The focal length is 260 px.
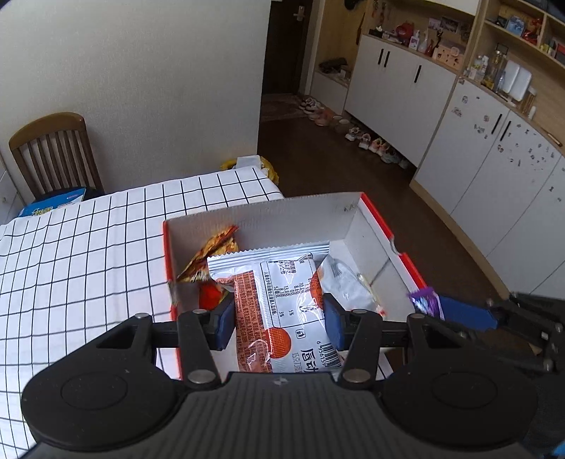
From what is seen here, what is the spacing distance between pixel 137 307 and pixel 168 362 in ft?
0.285

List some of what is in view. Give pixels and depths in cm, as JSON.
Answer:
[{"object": "orange-and-silver snack packet", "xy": [283, 311], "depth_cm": 12.7}, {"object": "desk", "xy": [71, 254], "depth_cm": 32.6}]

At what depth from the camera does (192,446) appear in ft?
0.117

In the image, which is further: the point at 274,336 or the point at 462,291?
the point at 462,291

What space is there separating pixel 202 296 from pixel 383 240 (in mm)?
227

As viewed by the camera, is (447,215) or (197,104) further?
(447,215)

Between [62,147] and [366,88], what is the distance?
200.8cm

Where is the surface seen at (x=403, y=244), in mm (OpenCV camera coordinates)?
(685, 47, 1353)

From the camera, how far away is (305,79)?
7.745 feet

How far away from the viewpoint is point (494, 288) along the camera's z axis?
1208 mm

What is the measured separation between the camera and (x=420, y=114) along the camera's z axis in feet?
4.631

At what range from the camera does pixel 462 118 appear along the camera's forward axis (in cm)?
113.9

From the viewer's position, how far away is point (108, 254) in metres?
0.339

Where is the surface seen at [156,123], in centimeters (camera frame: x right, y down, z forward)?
(-48.7, -44.8, 90.2)

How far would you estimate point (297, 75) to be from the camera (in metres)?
2.387

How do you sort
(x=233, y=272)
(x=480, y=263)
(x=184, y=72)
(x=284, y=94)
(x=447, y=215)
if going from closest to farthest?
(x=233, y=272) → (x=184, y=72) → (x=480, y=263) → (x=447, y=215) → (x=284, y=94)

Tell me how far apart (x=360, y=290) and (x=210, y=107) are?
0.956 metres

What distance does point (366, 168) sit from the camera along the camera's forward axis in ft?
5.938
